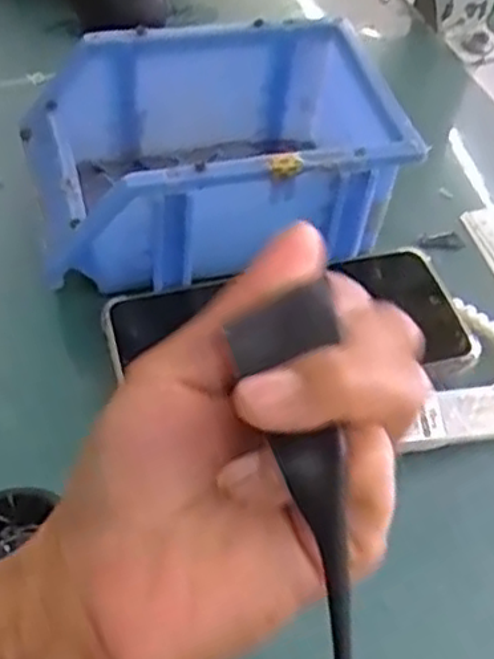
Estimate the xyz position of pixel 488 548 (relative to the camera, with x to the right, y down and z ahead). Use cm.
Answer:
(10.1, 9.3, 34.6)

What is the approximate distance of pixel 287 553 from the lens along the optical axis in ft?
0.629

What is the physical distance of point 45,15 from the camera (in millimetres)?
597

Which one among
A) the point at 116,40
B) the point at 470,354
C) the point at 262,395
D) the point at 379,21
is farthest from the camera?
the point at 379,21

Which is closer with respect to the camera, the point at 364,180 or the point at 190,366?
the point at 190,366

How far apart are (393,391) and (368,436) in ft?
0.039

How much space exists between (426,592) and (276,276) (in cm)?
17.7

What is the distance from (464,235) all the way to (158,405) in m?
0.317

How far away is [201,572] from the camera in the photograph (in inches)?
7.51

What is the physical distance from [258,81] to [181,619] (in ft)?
1.175

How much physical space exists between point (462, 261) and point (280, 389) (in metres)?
0.312

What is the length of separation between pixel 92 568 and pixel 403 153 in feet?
0.866

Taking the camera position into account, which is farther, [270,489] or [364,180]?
[364,180]

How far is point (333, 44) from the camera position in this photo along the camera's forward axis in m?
0.470

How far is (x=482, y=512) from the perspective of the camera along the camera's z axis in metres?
0.356

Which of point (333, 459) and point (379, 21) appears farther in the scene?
point (379, 21)

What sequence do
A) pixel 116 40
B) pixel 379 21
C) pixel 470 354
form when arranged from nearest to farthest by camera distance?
pixel 470 354 → pixel 116 40 → pixel 379 21

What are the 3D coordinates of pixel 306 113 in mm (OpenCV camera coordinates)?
(35, -129, 508)

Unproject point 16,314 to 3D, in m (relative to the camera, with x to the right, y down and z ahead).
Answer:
(-0.112, -0.007, 0.398)

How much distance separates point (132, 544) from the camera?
197 mm

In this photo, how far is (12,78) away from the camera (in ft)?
1.767

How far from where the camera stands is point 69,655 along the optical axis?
19.3cm

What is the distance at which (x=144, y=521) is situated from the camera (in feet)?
0.649
